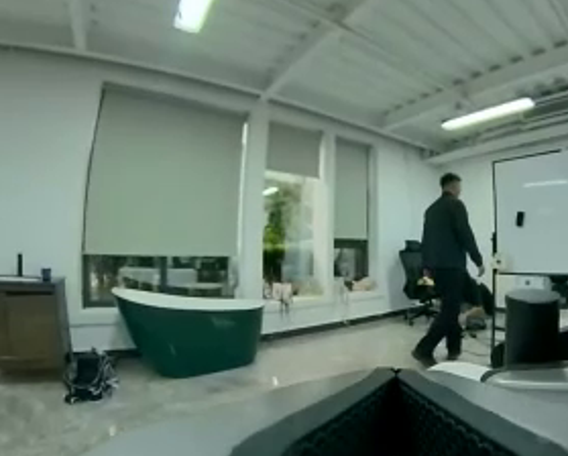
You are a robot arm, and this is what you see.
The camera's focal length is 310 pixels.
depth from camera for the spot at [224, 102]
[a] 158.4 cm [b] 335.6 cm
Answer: [b]
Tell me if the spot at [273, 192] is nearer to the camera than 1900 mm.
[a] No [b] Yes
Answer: [a]
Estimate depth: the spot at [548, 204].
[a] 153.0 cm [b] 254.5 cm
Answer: [a]
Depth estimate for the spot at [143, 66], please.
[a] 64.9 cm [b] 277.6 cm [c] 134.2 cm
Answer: [b]
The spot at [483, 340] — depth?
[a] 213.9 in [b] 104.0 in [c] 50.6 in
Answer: [b]
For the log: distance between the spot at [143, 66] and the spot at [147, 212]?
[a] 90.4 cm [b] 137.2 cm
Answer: [b]
